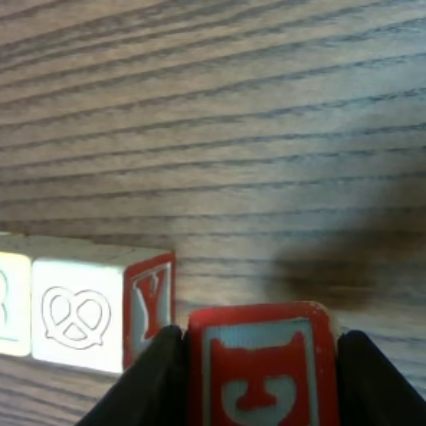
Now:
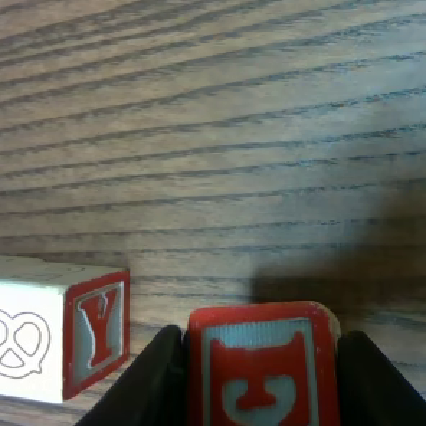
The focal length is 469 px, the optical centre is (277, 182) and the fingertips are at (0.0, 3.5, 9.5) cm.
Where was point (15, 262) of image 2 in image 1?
[69, 243]
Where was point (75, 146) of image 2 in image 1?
[123, 134]
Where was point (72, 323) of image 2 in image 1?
[130, 300]
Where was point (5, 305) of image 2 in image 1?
[67, 283]
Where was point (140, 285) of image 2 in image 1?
[185, 266]
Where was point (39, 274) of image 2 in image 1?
[96, 255]
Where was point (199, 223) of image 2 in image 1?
[241, 209]
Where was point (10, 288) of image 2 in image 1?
[73, 268]
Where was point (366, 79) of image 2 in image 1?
[404, 75]
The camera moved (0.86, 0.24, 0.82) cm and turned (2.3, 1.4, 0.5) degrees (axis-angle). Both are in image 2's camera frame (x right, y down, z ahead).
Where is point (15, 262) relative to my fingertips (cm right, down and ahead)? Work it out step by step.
In image 1: (69, 243)
Lens distortion: small
Without the rotation = (69, 243) rotated by (-2.3, -1.4, -0.5) degrees = (54, 265)
Parallax in x = 54 - 15 = 39 px
Pixels from centre = 54 - 277 = -223 px
Depth = (focal length · move right - pixels from centre · move ahead) / parallax = (469 · 0.86 - (-223) · 0.82) / 39 = (403.34 - (-182.86)) / 39 = 586.2 / 39 = 15.0 cm
Right of the camera = (x - centre x) · depth / focal length = (15 - 277) · 15.0 / 469 = -8.4 cm
Down from the camera = (y - centre y) · depth / focal length = (262 - 182) · 15.0 / 469 = 2.6 cm
Offset = (right, down, depth) - fingertips = (-8.4, 2.6, 15.0) - (0.0, 3.5, 9.5) = (-8.4, -0.9, 5.5) cm
Between the fingers? no
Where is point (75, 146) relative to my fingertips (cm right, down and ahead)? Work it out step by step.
In image 1: (123, 134)
Lens distortion: small
Without the rotation = (123, 134) rotated by (-2.3, -1.4, -0.5) degrees = (110, 154)
Parallax in x = 110 - 75 = 35 px
Pixels from centre = 110 - 277 = -167 px
Depth = (focal length · move right - pixels from centre · move ahead) / parallax = (469 · 0.86 - (-167) · 0.82) / 35 = (403.34 - (-136.94)) / 35 = 540.28 / 35 = 15.4 cm
Right of the camera = (x - centre x) · depth / focal length = (75 - 277) · 15.4 / 469 = -6.6 cm
Down from the camera = (y - centre y) · depth / focal length = (146 - 182) · 15.4 / 469 = -1.2 cm
Offset = (right, down, depth) - fingertips = (-6.6, -1.2, 15.4) - (0.0, 3.5, 9.5) = (-6.6, -4.7, 5.9) cm
Between the fingers? no
